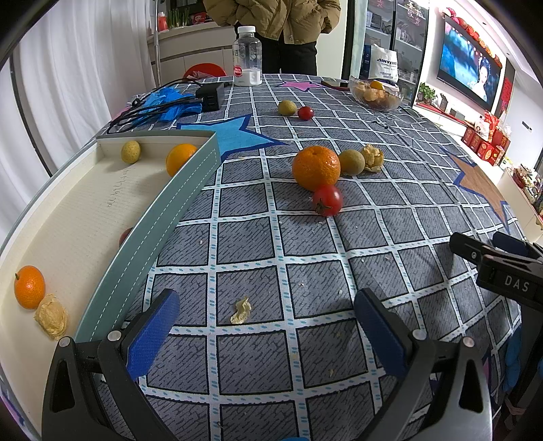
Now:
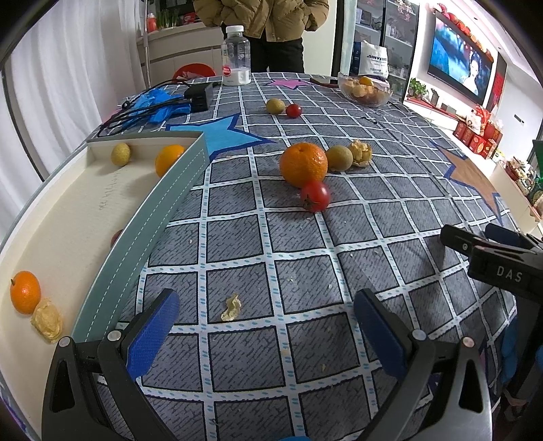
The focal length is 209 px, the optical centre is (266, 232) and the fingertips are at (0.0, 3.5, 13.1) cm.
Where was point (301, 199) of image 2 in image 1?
[314, 202]
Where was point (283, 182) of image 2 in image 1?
[295, 185]
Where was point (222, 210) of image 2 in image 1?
[234, 211]
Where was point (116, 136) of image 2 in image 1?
[126, 133]
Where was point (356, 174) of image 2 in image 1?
[368, 179]
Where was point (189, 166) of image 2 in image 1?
[201, 165]
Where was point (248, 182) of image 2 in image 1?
[260, 184]
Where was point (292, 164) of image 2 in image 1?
[304, 167]
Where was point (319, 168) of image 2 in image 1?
[332, 172]
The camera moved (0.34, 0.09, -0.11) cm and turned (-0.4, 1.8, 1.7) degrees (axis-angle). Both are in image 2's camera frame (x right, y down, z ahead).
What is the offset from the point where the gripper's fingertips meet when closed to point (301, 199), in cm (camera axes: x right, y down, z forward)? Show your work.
In image 1: (314, 202)
Lens distortion: small
Without the rotation = (314, 202) rotated by (0.4, -1.8, -1.7) degrees = (306, 199)
Parallax in x = 306 - 301 = 5 px, too small to triangulate
Estimated depth: about 15.1 cm
Right of the camera = (x - centre x) * depth / focal length = (301 - 266) * 15.1 / 209 = 2.5 cm
Down from the camera = (y - centre y) * depth / focal length = (199 - 232) * 15.1 / 209 = -2.4 cm
From the fingertips = (right, down, depth) - fingertips = (2.5, -2.4, 15.1) - (0.0, 3.5, 13.1) = (2.5, -5.9, 2.0) cm
Would the fingertips close on that exact spot? no
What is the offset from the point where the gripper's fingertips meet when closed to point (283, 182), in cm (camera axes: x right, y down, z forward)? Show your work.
In image 1: (295, 185)
Lens distortion: small
Without the rotation = (295, 185) rotated by (0.4, -1.8, -1.7) degrees = (287, 183)
Parallax in x = 287 - 283 = 4 px, too small to triangulate
Estimated depth: about 17.4 cm
Right of the camera: about 1.5 cm
Down from the camera: about -4.3 cm
From the fingertips = (right, down, depth) - fingertips = (1.5, -4.3, 17.4) - (0.0, 3.5, 13.1) = (1.5, -7.8, 4.3) cm
Would the fingertips close on that exact spot? no
